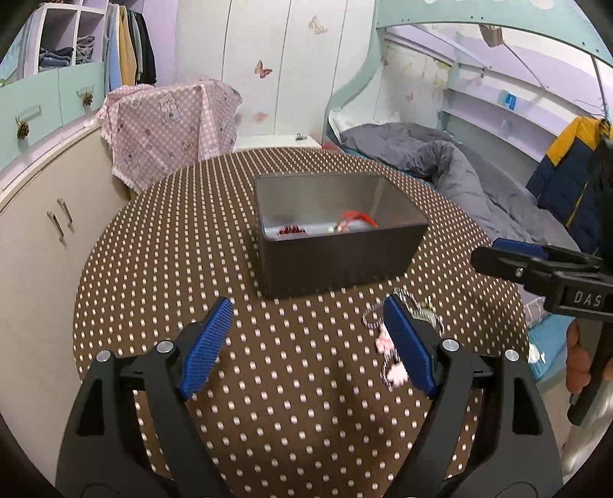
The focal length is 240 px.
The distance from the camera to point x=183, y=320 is 6in.
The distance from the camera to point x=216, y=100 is 36in.
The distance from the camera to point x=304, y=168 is 16in.
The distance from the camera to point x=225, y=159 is 16in.
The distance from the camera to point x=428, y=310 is 7in.
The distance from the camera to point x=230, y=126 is 48in.
